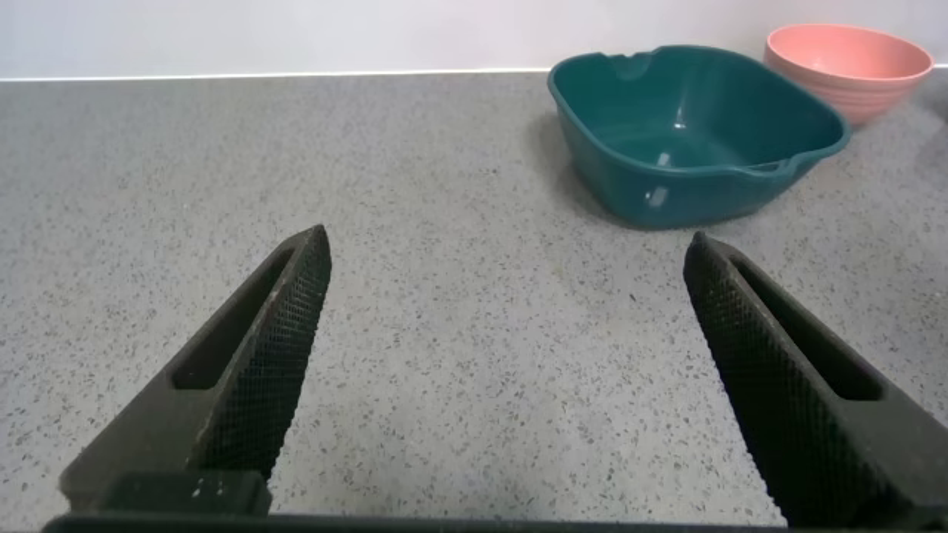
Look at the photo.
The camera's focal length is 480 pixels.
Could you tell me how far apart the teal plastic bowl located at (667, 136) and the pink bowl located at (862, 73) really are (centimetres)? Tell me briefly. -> It comes to 23.6 cm.
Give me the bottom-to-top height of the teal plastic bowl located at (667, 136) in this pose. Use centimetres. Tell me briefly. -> Its top is 7.6 cm up.
